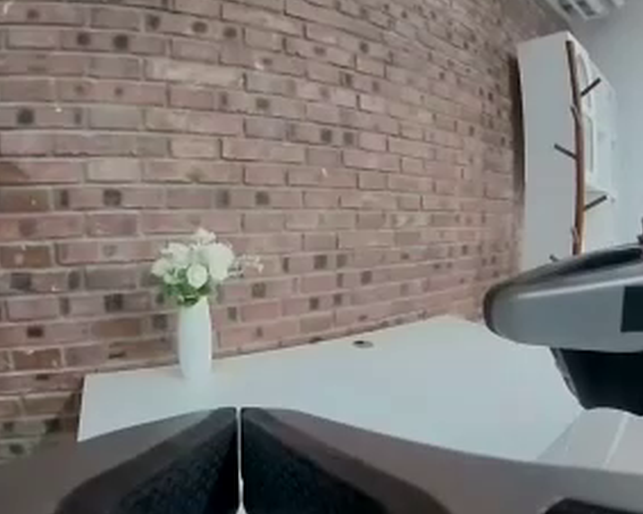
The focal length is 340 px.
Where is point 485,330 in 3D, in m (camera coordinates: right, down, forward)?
(0.556, 0.248, 1.147)

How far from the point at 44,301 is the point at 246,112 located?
64.3 centimetres

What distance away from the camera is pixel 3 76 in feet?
1.480

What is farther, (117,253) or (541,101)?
(541,101)

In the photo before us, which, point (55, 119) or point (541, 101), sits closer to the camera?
point (55, 119)

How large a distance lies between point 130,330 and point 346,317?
24.61 inches

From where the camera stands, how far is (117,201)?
2.082ft

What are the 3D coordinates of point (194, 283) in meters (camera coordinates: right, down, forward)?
(-0.224, 0.048, 0.579)

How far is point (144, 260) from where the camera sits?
686mm

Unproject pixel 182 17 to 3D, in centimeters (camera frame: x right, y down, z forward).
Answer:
(-30.2, -57.0, 65.5)

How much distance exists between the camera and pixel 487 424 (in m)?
0.616

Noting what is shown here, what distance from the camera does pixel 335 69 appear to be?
36.44 inches

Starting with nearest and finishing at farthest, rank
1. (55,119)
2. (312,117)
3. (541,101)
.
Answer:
(55,119)
(312,117)
(541,101)

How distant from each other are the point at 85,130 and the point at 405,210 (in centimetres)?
96.4

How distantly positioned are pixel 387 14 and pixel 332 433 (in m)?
1.294

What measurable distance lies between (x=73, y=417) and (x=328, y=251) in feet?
2.587

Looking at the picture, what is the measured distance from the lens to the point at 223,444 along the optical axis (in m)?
0.098

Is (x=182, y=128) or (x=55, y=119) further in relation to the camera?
(x=182, y=128)

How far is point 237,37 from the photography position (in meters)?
0.742

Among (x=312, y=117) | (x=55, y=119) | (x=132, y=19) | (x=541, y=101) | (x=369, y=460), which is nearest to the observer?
(x=369, y=460)

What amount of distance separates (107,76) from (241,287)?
589 mm

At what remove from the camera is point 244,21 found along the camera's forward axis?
0.746 meters

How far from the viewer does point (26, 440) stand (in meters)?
0.560
